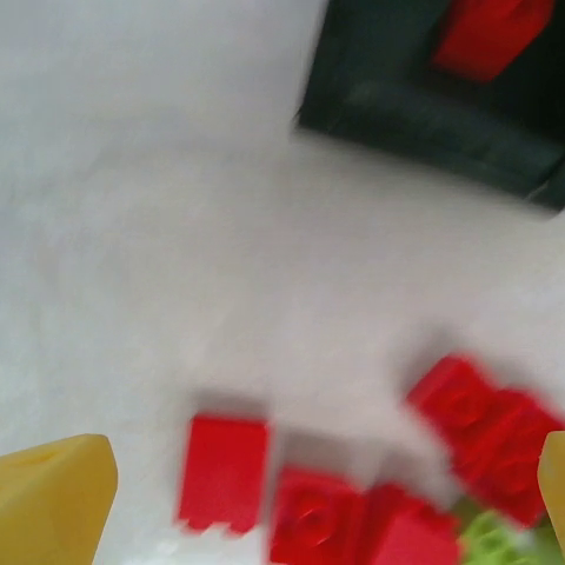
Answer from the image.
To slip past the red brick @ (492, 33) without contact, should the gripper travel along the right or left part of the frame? left
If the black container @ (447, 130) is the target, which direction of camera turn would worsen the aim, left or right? left
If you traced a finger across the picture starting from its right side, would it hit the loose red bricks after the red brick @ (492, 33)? yes
